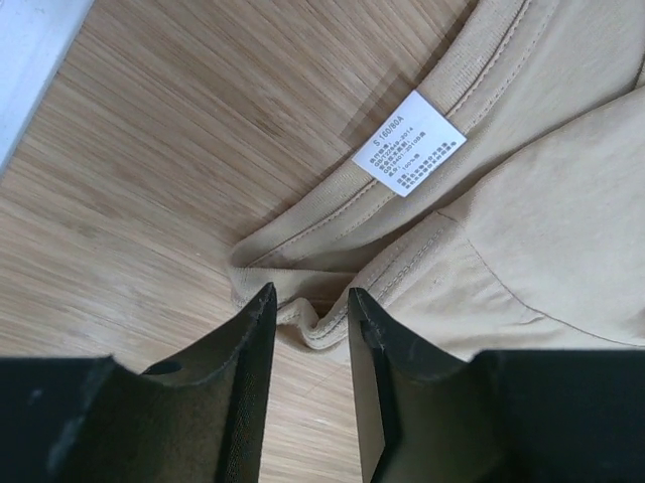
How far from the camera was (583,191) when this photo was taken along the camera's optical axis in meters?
0.175

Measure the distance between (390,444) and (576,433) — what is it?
0.039m

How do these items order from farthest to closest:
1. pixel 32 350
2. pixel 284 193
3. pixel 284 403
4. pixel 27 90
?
pixel 284 403
pixel 32 350
pixel 284 193
pixel 27 90

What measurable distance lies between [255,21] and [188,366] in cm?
9.8

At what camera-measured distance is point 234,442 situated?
2.61 inches

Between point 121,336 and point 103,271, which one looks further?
point 121,336

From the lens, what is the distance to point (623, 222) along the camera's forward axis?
19.1 centimetres

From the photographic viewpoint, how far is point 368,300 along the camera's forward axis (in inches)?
4.96

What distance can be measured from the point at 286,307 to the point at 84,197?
90mm

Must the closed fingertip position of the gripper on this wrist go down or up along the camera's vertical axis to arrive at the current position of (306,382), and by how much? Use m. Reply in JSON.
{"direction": "down", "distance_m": 0.059}

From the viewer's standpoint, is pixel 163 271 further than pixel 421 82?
Yes

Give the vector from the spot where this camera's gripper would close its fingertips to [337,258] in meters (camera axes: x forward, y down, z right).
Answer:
(0.022, -0.012, 0.009)

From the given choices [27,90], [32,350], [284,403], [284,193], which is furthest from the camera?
[284,403]

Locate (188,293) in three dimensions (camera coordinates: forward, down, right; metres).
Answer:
(0.168, 0.021, -0.057)

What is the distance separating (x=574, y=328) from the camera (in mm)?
230

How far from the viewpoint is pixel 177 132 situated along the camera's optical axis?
129mm

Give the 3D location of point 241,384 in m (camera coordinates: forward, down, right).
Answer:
(0.071, 0.026, -0.015)

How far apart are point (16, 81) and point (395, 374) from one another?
0.131m

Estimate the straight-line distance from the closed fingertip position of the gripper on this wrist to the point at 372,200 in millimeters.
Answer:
43

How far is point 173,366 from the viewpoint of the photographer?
0.074 meters

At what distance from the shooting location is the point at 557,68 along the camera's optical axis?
14.2 cm

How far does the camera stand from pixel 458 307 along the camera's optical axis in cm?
19.8

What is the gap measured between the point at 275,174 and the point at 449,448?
0.115 metres

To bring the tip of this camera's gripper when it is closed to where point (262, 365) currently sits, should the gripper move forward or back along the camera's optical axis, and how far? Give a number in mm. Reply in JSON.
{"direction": "back", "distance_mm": 51}

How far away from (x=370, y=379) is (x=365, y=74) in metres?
0.097

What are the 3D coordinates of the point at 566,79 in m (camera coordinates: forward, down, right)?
(0.145, -0.061, 0.090)

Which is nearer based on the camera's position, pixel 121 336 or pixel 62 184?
pixel 62 184
